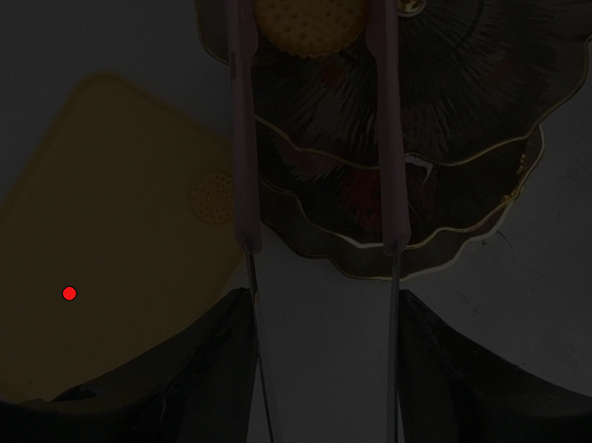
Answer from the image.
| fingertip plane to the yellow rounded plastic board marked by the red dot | 17.4 centimeters. |
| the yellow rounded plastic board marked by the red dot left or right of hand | Left. |
